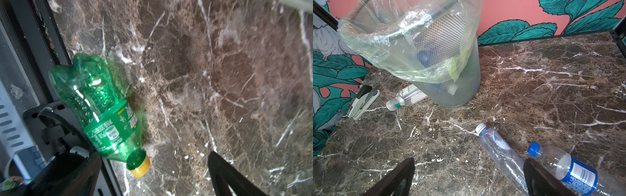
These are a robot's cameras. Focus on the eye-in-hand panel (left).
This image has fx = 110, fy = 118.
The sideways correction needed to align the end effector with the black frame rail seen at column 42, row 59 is 5.9 inches left.
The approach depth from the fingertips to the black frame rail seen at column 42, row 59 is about 3.8 inches.
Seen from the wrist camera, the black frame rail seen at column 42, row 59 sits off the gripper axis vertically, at 2.4 inches up.
